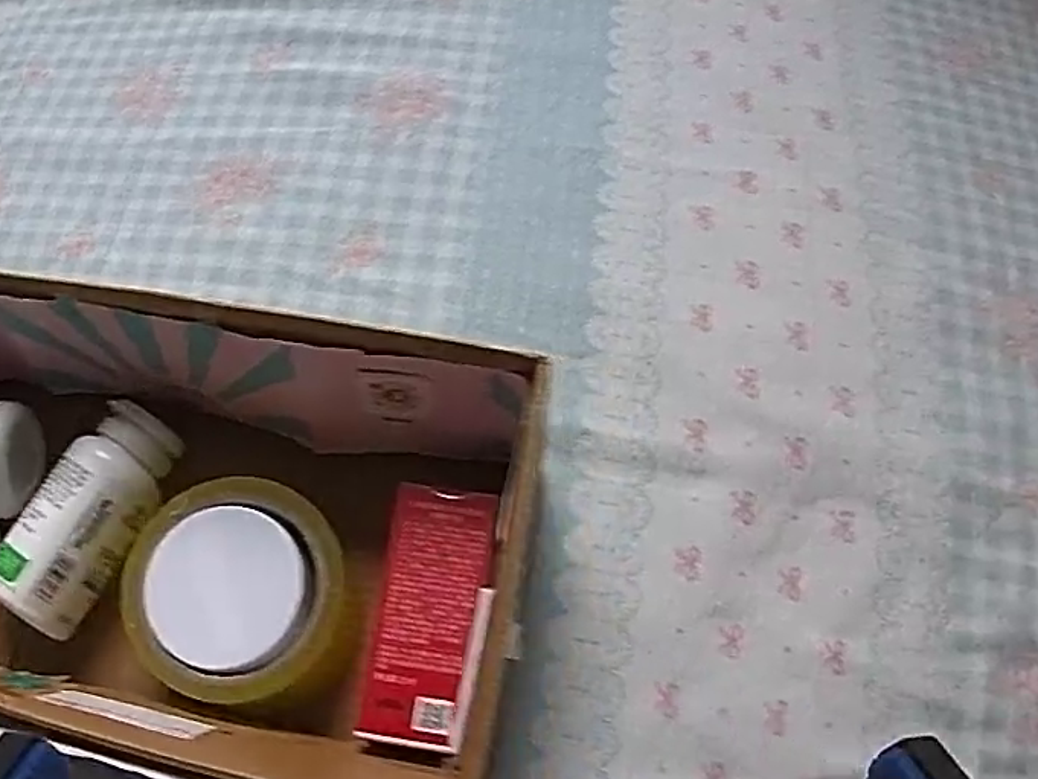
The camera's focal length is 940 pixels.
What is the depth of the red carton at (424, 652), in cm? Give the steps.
True span ≈ 10.1 cm
Opposite edges: (409, 747), (452, 493)
Span in the image = √((452 − 409)² + (747 − 493)²) = 258 px
Distance from the camera = focal length × true span ÷ span in the image = 940 × 10.1 ÷ 258 = 36.8 cm
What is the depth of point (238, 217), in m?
0.479
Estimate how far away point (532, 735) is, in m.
0.382
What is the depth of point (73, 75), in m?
0.533
